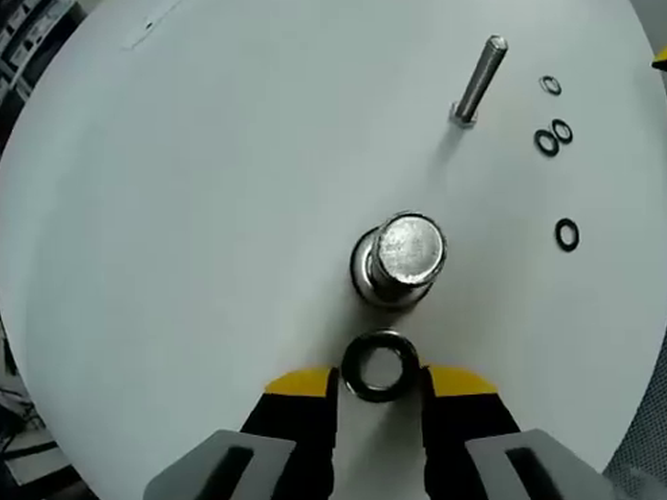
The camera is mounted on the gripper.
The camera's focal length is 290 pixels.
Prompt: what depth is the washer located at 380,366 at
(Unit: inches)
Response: 5.0 inches

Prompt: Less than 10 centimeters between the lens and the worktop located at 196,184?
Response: Nope

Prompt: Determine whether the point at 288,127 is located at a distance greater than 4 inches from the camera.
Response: Yep

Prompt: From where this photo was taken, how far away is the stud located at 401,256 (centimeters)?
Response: 6.7 centimeters

